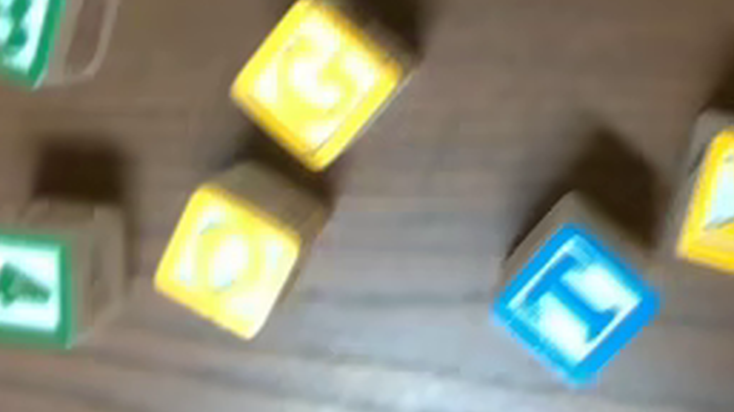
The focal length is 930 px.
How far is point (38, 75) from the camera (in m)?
0.229
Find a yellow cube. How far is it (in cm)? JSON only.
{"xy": [324, 72], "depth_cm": 21.8}
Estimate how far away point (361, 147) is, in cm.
25.2
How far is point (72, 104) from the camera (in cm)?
26.2
